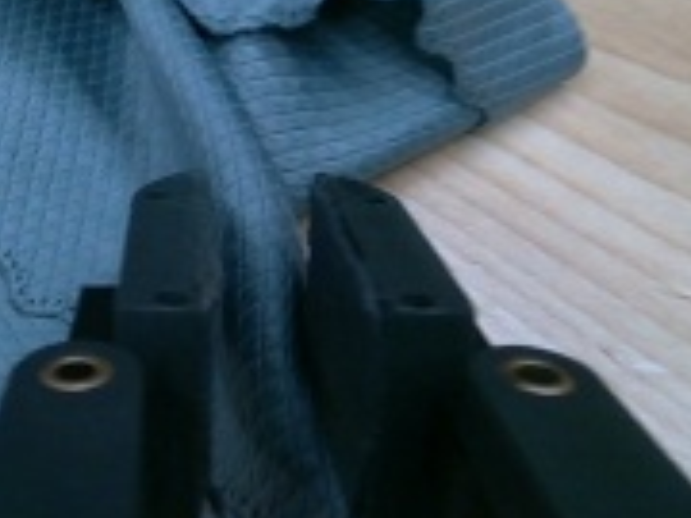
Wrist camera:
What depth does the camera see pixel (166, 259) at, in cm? I'd say 7.8 cm.
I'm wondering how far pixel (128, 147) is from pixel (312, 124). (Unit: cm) Around 2.8 cm.
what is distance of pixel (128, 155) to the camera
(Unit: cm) 12.1 cm from the camera.
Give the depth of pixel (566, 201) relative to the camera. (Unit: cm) That's 14.6 cm.
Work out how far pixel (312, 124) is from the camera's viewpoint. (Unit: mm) 119 mm or so.
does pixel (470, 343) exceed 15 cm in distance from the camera no
